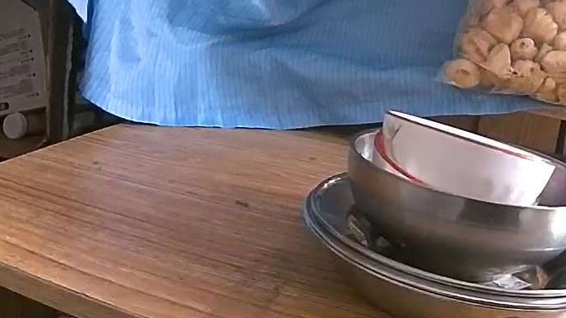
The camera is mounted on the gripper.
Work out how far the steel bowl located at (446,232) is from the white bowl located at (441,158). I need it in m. Approx. 0.033 metres
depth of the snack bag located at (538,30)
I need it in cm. Approx. 47.5 centimetres
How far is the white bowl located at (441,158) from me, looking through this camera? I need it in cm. Approx. 26.9 centimetres
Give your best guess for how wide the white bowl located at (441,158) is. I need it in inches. Approx. 1.1 inches
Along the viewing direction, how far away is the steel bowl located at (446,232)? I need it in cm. Approx. 26.0 centimetres
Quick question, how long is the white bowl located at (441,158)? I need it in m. Approx. 0.083 metres
